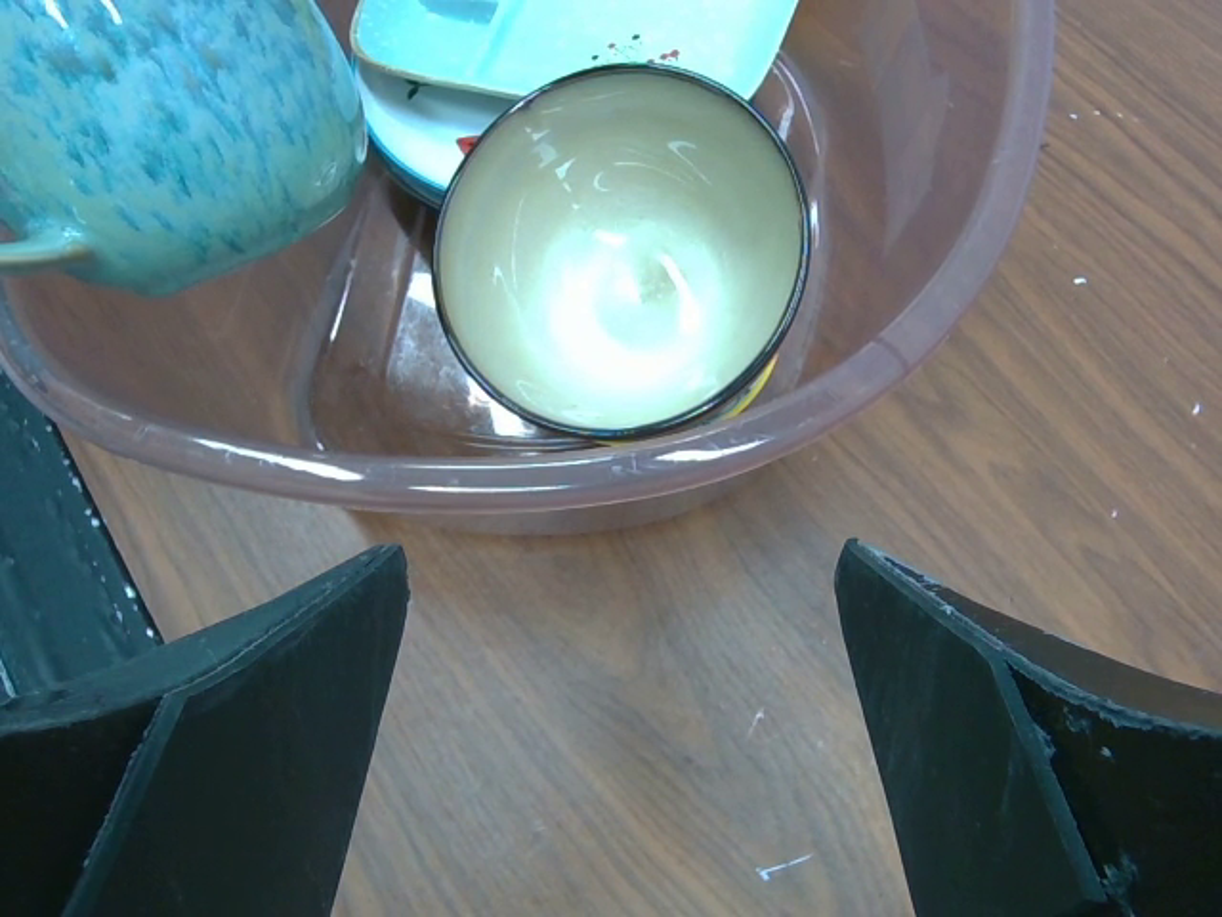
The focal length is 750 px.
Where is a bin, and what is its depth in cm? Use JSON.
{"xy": [573, 493], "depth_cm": 19.9}
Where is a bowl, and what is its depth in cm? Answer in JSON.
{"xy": [619, 249], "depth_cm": 30.3}
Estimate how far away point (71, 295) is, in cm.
24.5
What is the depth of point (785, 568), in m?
0.349
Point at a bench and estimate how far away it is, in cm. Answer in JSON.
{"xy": [631, 726], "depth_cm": 32.9}
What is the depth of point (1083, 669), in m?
0.084
